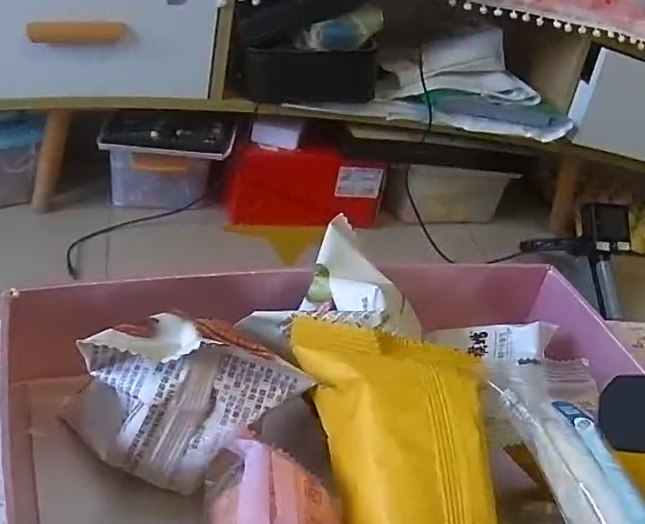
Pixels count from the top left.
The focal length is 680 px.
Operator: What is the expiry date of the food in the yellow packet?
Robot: The photo doesn't show an expiry date for the yellow packet, so I can't tell.
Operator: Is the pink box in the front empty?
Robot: No, there are several packets in it.
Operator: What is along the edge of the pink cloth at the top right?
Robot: A row of small white beads or pom-poms.
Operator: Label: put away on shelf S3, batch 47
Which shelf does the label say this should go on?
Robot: The label says it should go on shelf S3.
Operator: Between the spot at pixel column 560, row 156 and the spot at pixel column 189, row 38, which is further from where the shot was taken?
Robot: the spot at pixel column 560, row 156
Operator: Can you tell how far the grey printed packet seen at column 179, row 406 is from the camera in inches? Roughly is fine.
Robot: 8 in
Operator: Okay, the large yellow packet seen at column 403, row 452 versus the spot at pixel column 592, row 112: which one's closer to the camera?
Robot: the large yellow packet seen at column 403, row 452
